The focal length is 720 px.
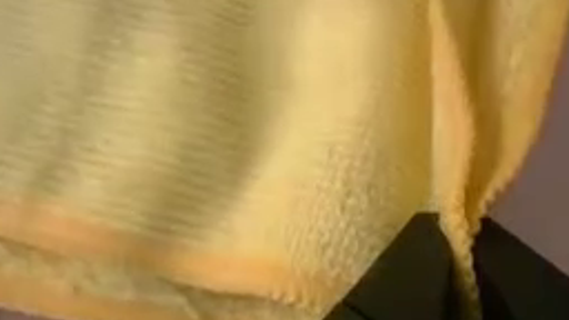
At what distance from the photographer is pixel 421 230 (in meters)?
0.096

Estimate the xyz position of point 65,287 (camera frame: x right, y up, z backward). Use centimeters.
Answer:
(-3.4, -2.0, -12.2)

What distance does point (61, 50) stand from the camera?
0.128m

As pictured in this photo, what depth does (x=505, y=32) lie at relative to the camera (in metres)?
0.117

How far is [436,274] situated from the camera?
8.2 centimetres

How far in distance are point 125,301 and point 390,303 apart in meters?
0.058

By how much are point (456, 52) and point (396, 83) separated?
11 millimetres

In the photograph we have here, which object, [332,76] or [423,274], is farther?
[332,76]

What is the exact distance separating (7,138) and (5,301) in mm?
26

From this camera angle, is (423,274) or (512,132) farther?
(512,132)

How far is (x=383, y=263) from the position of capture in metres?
0.085

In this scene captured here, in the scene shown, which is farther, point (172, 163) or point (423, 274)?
point (172, 163)

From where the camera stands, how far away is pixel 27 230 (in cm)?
12.2

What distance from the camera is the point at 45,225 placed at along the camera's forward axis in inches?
4.77

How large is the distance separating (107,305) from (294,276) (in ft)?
0.101

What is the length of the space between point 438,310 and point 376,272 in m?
0.012

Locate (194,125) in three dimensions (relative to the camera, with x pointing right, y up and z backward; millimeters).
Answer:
(-14, 6, -122)

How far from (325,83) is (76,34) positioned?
44mm

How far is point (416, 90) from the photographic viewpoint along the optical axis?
116 mm

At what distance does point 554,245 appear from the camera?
0.126m

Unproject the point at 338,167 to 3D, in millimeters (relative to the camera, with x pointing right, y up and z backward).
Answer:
(9, -1, -114)
